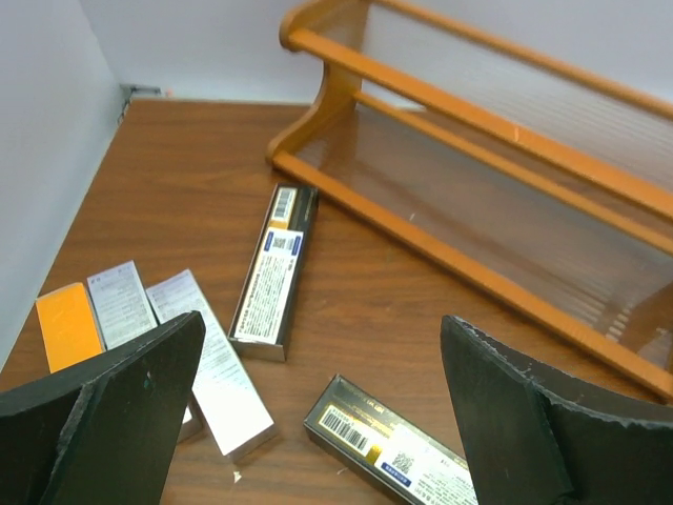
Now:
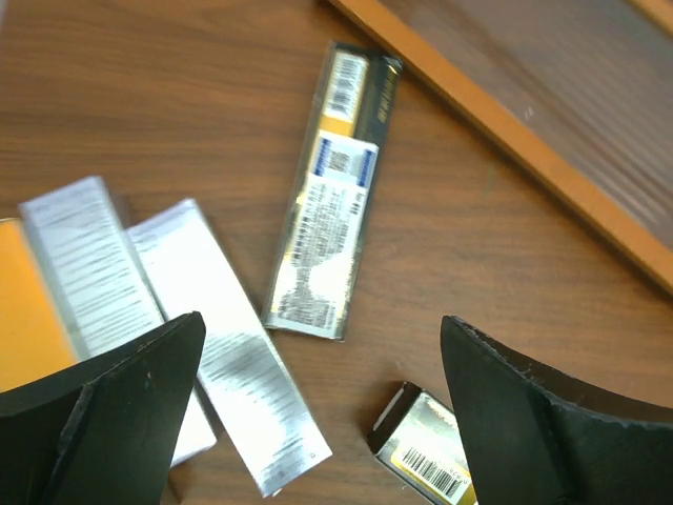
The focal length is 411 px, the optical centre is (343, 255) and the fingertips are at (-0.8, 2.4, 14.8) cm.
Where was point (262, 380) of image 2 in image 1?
[226, 373]
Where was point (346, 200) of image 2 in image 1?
[284, 263]
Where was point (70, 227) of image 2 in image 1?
[113, 289]
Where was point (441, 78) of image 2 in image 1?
[347, 199]
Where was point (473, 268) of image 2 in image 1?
[382, 311]
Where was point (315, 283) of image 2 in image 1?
[263, 311]
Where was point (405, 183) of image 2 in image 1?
[330, 262]
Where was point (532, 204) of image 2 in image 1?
[421, 269]
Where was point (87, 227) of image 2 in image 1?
[123, 288]
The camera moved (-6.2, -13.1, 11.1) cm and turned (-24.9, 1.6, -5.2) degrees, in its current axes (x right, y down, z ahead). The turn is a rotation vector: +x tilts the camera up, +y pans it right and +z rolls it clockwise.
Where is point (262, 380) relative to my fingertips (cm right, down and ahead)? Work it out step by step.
Match in image 1: (226, 373)
Lens distortion: small
Corrected for the turn = (226, 373) rotated by (24.9, -1.6, 5.2) degrees = (214, 180)
Parallax in y = 180 - 380 = -200 px
Pixels from centre = 180 - 255 = -75 px
Depth = (focal length * move down - pixels from centre * move ahead) / parallax = (411 * (-13.1) - (-75) * 11.1) / (-200) = (-5384.1 - (-832.5)) / (-200) = -4551.6 / (-200) = 22.8 cm
Right of the camera = (x - centre x) * depth / focal length = (262 - 343) * 22.8 / 411 = -4.5 cm
Down from the camera = (y - centre y) * depth / focal length = (380 - 255) * 22.8 / 411 = 6.9 cm
Offset = (right, down, depth) - fingertips = (-4.5, 6.9, 22.8) - (-0.8, 2.4, 14.8) = (-3.7, 4.5, 8.0) cm
Would the fingertips close on that exact spot? no
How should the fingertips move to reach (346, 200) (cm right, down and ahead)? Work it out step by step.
Match in image 1: (284, 263)
Lens distortion: small
Corrected for the turn = (284, 263) rotated by (24.9, -1.6, 5.2) degrees = (274, 67)
Parallax in y = 67 - 200 = -133 px
Pixels from centre = 67 - 255 = -188 px
Depth = (focal length * move down - pixels from centre * move ahead) / parallax = (411 * (-13.1) - (-188) * 11.1) / (-133) = (-5384.1 - (-2086.8)) / (-133) = -3297.3 / (-133) = 24.8 cm
Right of the camera = (x - centre x) * depth / focal length = (346 - 343) * 24.8 / 411 = 0.2 cm
Down from the camera = (y - centre y) * depth / focal length = (200 - 255) * 24.8 / 411 = -3.3 cm
Offset = (right, down, depth) - fingertips = (0.2, -3.3, 24.8) - (-0.8, 2.4, 14.8) = (1.0, -5.7, 10.0) cm
Would the fingertips close on that exact spot? no
